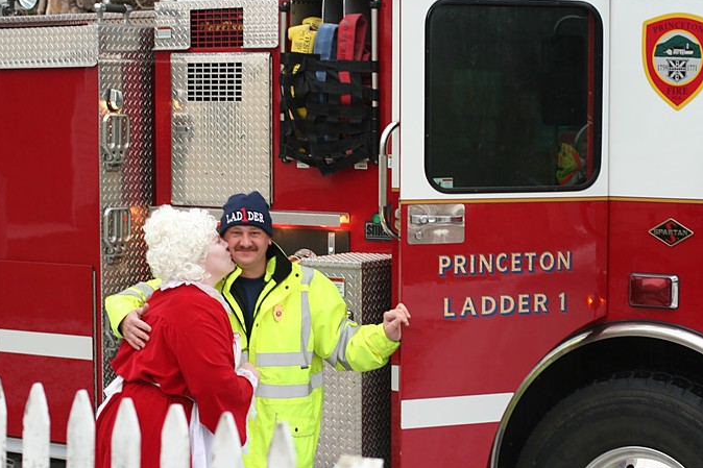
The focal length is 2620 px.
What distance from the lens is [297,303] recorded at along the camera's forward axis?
9302 mm

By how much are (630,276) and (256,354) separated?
1.43 m

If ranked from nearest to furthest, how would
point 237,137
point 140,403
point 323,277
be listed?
point 140,403 < point 323,277 < point 237,137

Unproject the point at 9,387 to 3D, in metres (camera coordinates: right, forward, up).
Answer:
(-1.59, 12.20, -0.71)

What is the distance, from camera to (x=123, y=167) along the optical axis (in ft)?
38.8

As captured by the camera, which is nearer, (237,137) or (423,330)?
(423,330)

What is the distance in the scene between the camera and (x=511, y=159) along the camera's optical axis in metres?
9.72

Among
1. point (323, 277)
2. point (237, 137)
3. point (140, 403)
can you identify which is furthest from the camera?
point (237, 137)

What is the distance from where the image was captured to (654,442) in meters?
9.46

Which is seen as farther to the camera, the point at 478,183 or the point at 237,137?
the point at 237,137

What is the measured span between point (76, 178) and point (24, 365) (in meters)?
0.93

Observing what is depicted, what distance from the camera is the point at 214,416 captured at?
7939 mm

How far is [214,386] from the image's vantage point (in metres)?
7.82

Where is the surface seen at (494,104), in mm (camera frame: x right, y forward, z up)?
(528, 9664, 476)

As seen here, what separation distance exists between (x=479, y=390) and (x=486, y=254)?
52cm

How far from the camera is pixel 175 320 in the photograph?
25.9ft

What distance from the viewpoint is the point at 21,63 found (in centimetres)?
1207

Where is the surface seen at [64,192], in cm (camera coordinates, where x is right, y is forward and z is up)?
(-131, 1191, 19)

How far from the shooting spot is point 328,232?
11.0 m

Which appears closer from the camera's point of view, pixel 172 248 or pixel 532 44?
pixel 172 248

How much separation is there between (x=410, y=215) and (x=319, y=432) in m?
0.98

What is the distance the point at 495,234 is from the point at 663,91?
802mm

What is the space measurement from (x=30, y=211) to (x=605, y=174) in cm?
338
